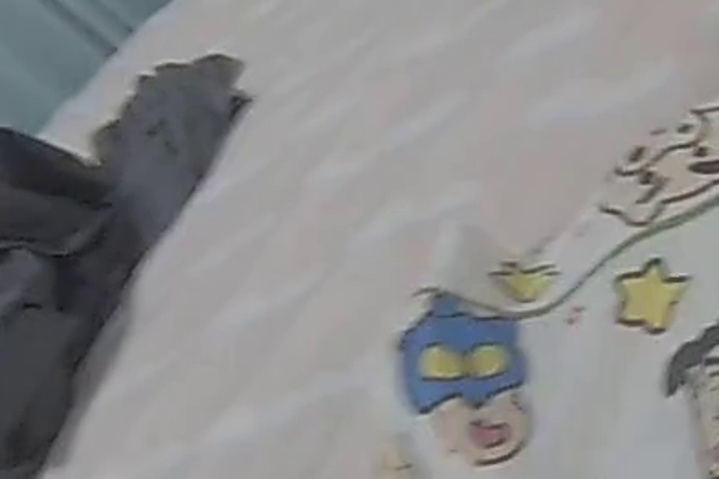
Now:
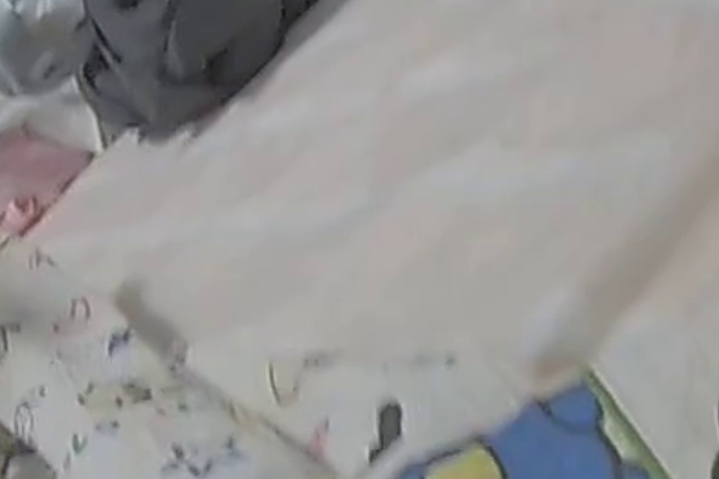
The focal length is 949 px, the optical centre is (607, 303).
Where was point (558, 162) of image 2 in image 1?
out of view
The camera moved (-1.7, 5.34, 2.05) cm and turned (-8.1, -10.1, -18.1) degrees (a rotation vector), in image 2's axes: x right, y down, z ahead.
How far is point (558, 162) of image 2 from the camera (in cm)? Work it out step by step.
Same point in image 1: out of view, so can't triangulate
Depth by eye ~ 28.7 cm
